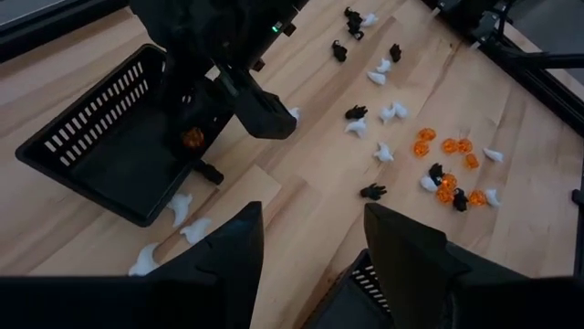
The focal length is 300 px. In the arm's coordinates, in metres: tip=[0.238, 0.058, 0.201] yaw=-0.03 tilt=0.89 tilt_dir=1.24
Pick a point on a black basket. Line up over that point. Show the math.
Black basket: pixel (87, 151)
Where the gripper would land: (230, 282)
Offset right in the picture ≈ -0.151 m
Offset up in the picture ≈ 0.111 m
Picture right, in the arm's axes = (cos(yaw), sin(yaw)) = (cos(-0.03), sin(-0.03)) = (1.000, -0.030)
Picture up, in the arm's axes = (-sin(yaw), cos(yaw)) = (0.030, 1.000)
Move = offset right × picture right + offset up × picture up = -0.151 × (1.000, -0.030) + 0.111 × (0.030, 1.000) = (-0.148, 0.116) m
Target = tip + move = (0.238, 0.058) + (-0.148, 0.116) = (0.090, 0.174) m
Distance to move = √((-0.148)² + 0.116²) = 0.188 m
Lined up before moving (within 0.02 m)? 0.188 ≥ 0.02, so no
